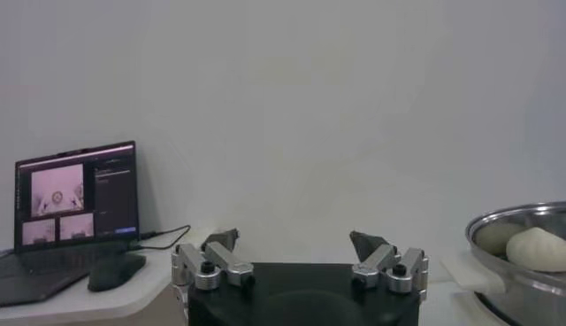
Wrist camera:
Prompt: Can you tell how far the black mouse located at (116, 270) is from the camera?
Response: 47.3 cm

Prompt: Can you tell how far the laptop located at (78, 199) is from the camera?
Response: 73.0 cm

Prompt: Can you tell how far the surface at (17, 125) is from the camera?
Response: 79.9 cm

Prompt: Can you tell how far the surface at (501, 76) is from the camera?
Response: 64.1 cm

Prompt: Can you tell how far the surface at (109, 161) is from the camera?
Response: 73.2 cm

